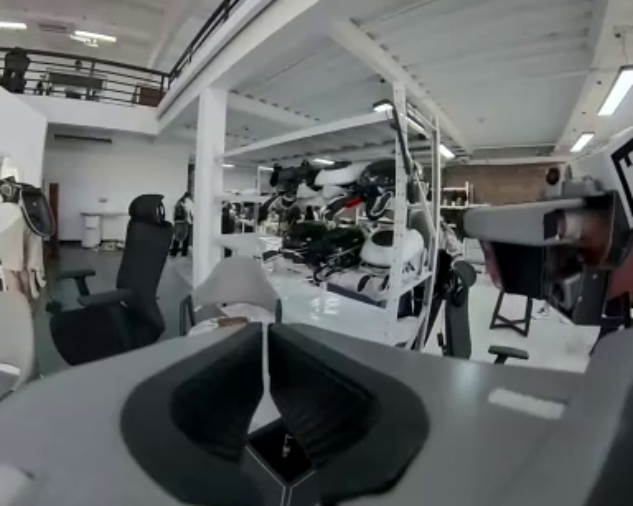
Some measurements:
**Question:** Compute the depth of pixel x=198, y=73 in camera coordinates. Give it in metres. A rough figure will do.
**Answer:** 2.29 m.

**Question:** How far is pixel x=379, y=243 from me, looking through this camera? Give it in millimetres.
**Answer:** 1390 mm.

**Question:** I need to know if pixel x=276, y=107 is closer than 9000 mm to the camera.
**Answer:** Yes.

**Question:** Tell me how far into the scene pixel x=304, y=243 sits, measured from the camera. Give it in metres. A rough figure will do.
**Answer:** 1.70 m.

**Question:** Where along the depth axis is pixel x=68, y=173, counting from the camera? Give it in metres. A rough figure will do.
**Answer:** 3.21 m.

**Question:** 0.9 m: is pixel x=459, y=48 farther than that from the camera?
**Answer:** Yes.

